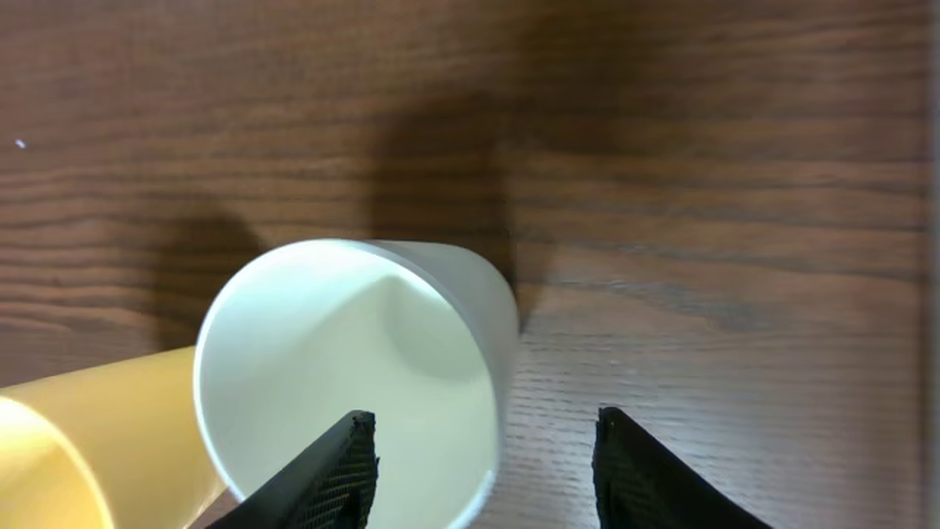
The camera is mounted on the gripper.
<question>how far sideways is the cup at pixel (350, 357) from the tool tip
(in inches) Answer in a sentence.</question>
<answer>In the left-right direction, the cup at pixel (350, 357) is displaced from the claw by 1.7 inches to the left.</answer>
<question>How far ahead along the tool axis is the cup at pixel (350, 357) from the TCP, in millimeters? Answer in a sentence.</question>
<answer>Measured along the approach axis, the fingertips are short of the cup at pixel (350, 357) by 65 millimeters.</answer>
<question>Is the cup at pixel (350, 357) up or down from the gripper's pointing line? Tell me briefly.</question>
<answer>Move down.</answer>
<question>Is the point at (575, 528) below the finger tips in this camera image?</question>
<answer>Yes.</answer>
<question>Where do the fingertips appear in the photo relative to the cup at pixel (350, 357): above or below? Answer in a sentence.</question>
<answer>The fingertips appear below the cup at pixel (350, 357) in the photo.</answer>
